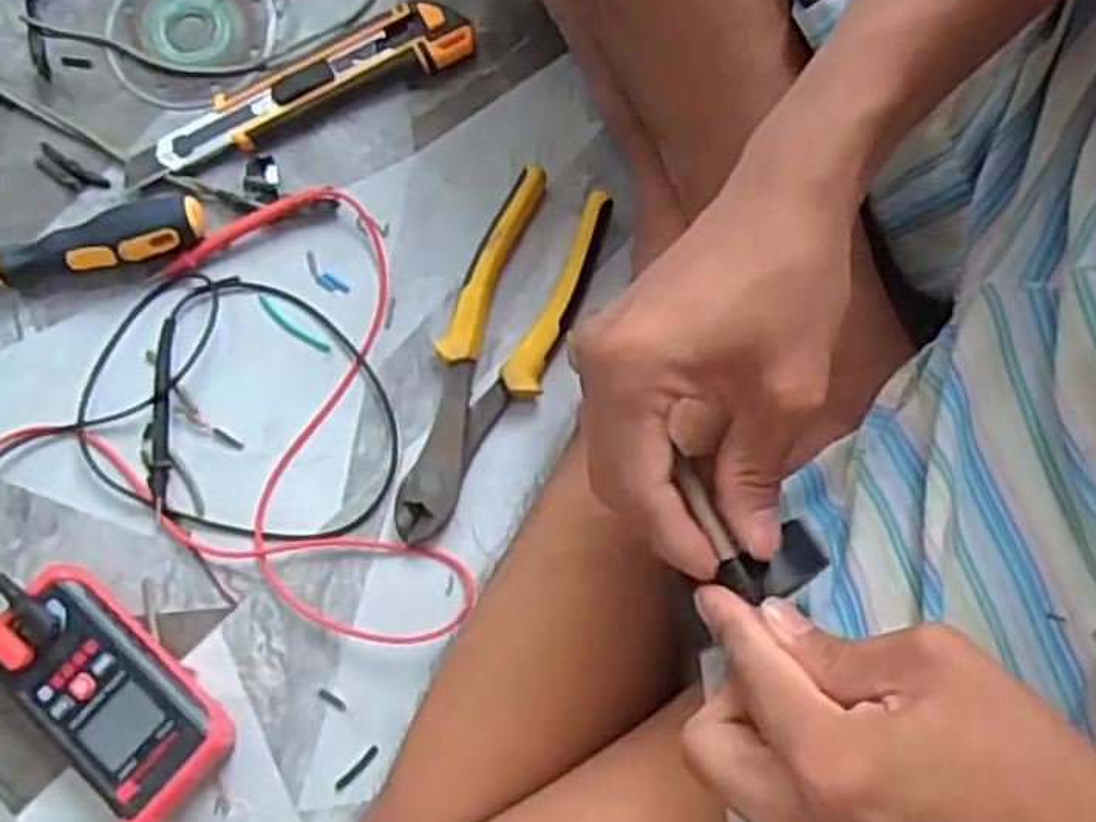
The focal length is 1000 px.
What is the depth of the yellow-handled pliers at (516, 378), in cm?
50.7
